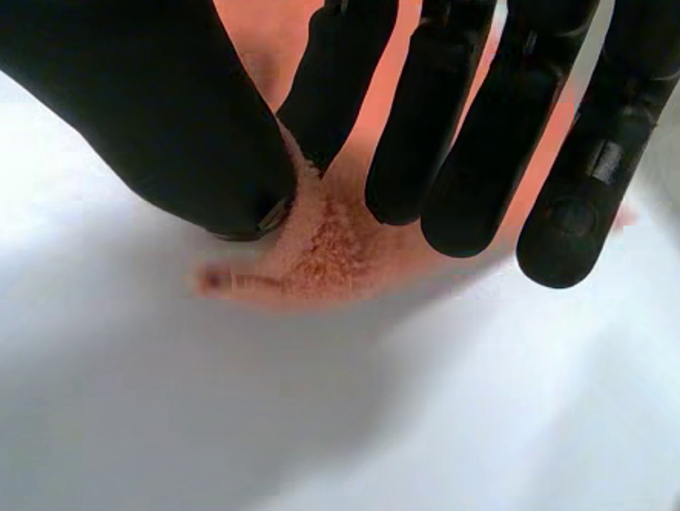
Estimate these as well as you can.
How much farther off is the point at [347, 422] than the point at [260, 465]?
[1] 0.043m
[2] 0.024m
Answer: [2]
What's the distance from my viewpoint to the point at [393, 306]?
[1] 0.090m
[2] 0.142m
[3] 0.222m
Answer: [3]
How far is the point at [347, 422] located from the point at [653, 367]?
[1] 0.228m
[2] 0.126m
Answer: [1]
